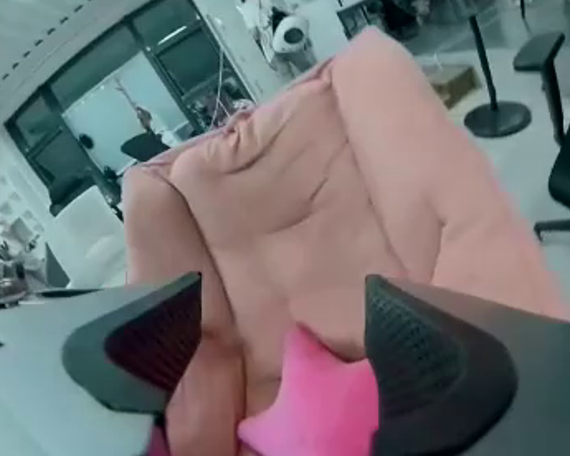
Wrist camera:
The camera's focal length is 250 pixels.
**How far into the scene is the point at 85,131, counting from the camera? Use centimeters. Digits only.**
291

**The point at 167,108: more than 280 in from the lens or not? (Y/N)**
N

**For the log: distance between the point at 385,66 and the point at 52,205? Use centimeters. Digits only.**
283

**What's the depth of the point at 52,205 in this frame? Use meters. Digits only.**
1.87

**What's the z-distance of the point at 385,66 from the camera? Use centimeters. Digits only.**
28

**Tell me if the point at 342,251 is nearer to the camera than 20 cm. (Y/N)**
N

